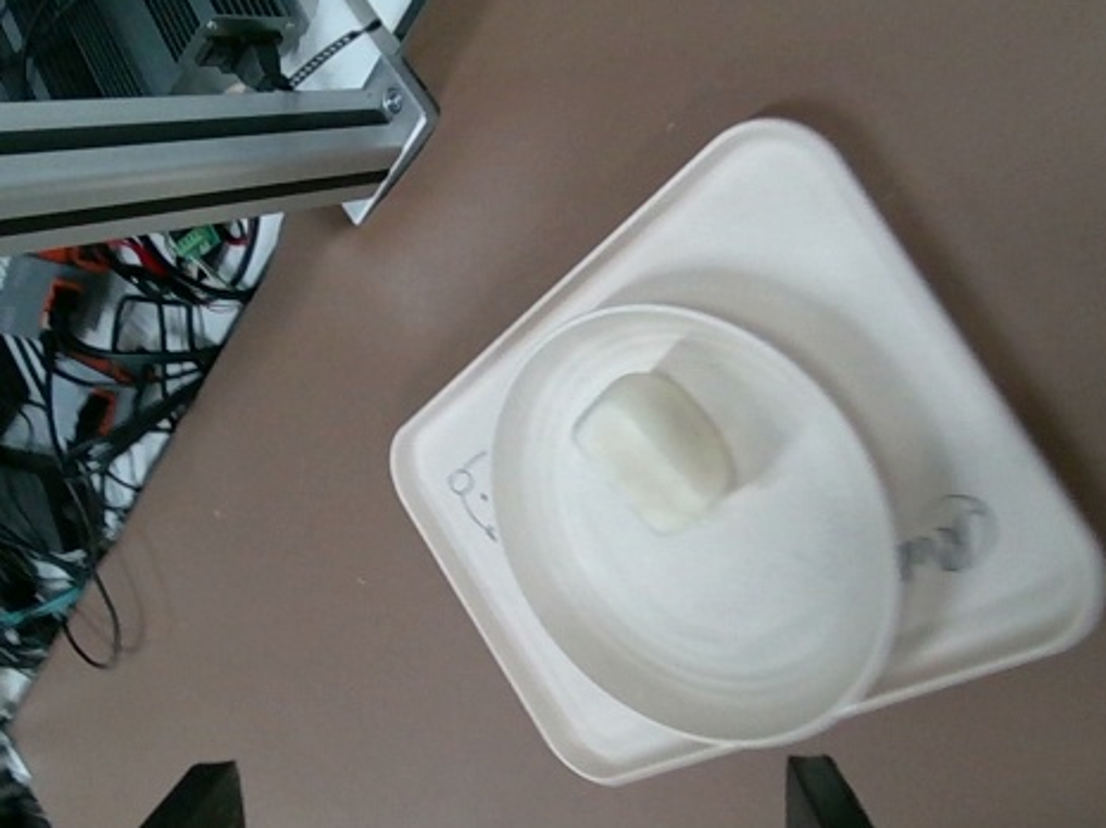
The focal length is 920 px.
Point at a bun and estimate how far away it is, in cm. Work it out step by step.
Position in the image: (652, 453)
Edge pixels: (607, 388), (710, 506)
Size in pixels = sqrt((710 - 607)^2 + (506 - 388)^2) = 157 px
Actual size ≈ 6.6 cm
Distance from the camera = focal length * actual size / size in pixels = 920 * 6.6 / 157 = 38.7 cm
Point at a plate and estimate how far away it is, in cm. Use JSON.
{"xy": [764, 629], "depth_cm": 40.1}
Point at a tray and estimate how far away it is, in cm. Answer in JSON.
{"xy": [973, 484], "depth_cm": 33.0}
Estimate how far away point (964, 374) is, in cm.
32.0
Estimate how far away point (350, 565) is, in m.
0.575
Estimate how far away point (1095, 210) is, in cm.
28.2
